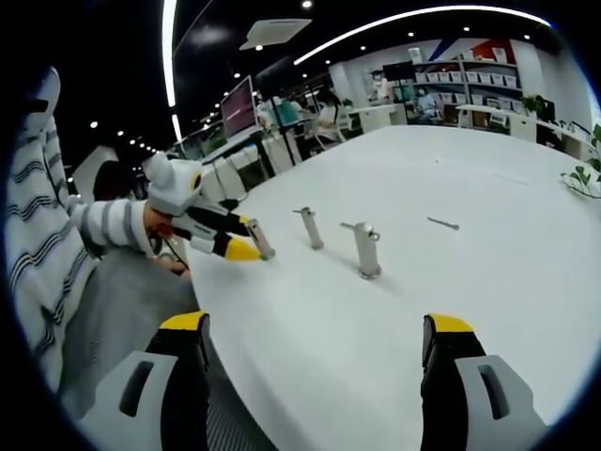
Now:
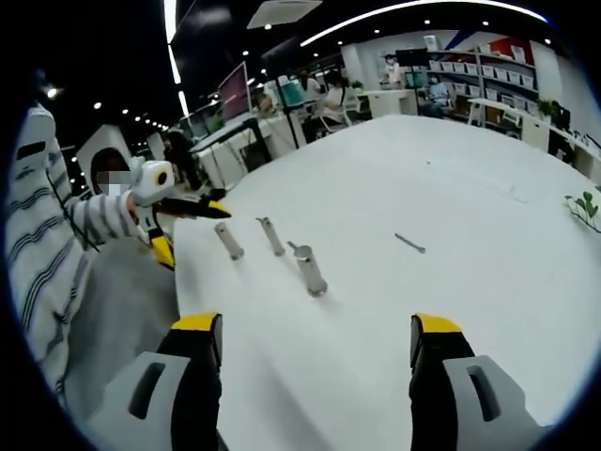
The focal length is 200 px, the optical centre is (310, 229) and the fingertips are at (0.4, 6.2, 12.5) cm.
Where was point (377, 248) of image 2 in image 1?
[415, 231]
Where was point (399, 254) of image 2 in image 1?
[436, 233]
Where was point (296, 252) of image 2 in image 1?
[354, 229]
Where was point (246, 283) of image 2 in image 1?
[286, 277]
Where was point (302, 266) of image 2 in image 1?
[362, 243]
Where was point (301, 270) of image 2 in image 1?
[359, 249]
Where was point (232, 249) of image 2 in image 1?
[263, 249]
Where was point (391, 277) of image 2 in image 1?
[436, 253]
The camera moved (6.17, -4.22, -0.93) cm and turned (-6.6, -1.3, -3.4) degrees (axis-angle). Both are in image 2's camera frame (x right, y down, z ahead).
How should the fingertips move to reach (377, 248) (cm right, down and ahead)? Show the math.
Same point in image 1: (415, 231)
Lens distortion: too large to triangulate
Depth by eye ≈ 25.3 cm
Right of the camera ≈ 9.0 cm
Down from the camera ≈ 2.6 cm
Offset = (right, down, depth) - fingertips = (9.0, 2.6, 25.3) - (0.4, 6.2, 12.5) = (8.6, -3.6, 12.8) cm
Between the fingers? no
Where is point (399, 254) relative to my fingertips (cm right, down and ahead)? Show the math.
Same point in image 1: (436, 233)
Lens distortion: too large to triangulate
Depth by eye ≈ 23.6 cm
Right of the camera ≈ 11.4 cm
Down from the camera ≈ 3.2 cm
Offset = (right, down, depth) - fingertips = (11.4, 3.2, 23.6) - (0.4, 6.2, 12.5) = (11.0, -3.0, 11.1) cm
Between the fingers? no
